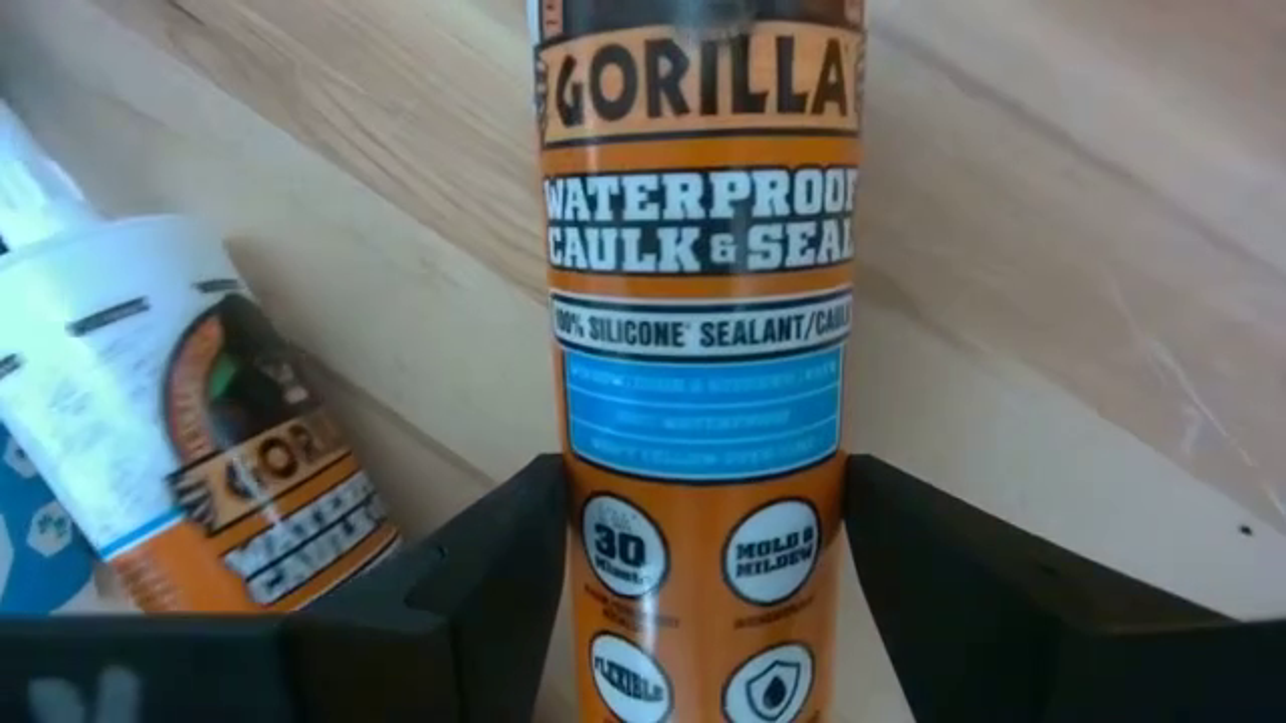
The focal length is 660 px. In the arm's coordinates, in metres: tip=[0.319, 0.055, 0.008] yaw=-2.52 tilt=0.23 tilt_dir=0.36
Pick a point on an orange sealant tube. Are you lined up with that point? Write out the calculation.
Orange sealant tube: at (700, 382)
Going straight down, the gripper lands at: (708, 475)
Gap right in the picture ≈ 0.001 m
Gap up in the picture ≈ 0.024 m
Picture right, in the arm's axes = (cos(yaw), sin(yaw)) = (cos(-2.52), sin(-2.52)) = (-0.813, -0.582)
Picture up, in the arm's axes = (-sin(yaw), cos(yaw)) = (0.582, -0.813)
Move = gap right × picture right + gap up × picture up = 0.001 × (-0.813, -0.582) + 0.024 × (0.582, -0.813) = (0.013, -0.020) m
New position = tip + move = (0.319, 0.055) + (0.013, -0.020) = (0.332, 0.035) m
Distance to move = √(0.013² + (-0.020)²) = 0.024 m
Lined up (within 0.02 m)? 0.024 ≥ 0.02, so no
